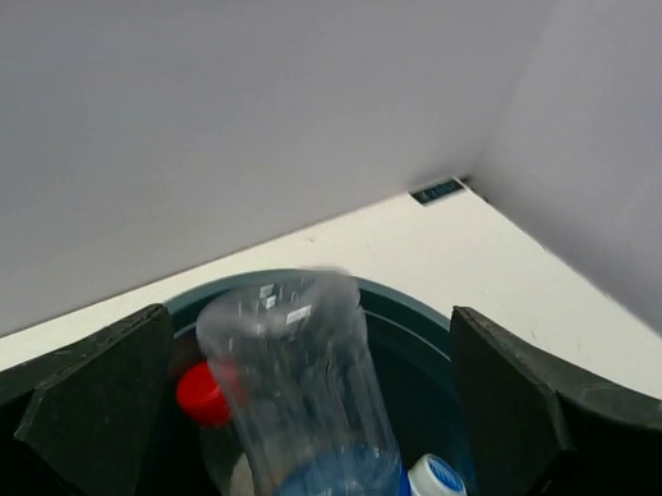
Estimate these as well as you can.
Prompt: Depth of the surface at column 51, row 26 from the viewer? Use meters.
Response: 0.351 meters from the camera.

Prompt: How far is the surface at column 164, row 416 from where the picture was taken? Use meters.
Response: Approximately 0.270 meters.

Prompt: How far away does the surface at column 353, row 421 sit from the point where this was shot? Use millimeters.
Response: I'd estimate 204 millimeters.

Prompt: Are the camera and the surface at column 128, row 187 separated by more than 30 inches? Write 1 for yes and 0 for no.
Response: 0

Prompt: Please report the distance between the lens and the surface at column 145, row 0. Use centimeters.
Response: I'd estimate 37.9 centimeters.

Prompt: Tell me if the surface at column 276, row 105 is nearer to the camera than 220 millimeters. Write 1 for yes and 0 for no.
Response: 0

